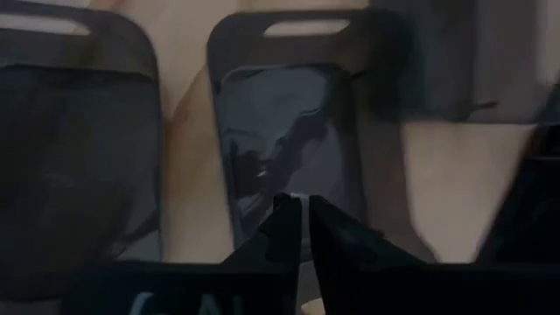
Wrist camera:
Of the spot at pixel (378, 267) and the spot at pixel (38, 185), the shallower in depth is the spot at pixel (378, 267).
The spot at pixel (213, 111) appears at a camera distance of 24.5 centimetres.
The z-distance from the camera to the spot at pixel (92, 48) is 22.1 centimetres.
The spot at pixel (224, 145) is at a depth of 24.8 centimetres.
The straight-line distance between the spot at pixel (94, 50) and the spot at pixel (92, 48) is 0.2 centimetres.
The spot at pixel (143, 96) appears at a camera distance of 23.0 centimetres.
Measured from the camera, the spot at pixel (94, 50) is 22.1 centimetres away.
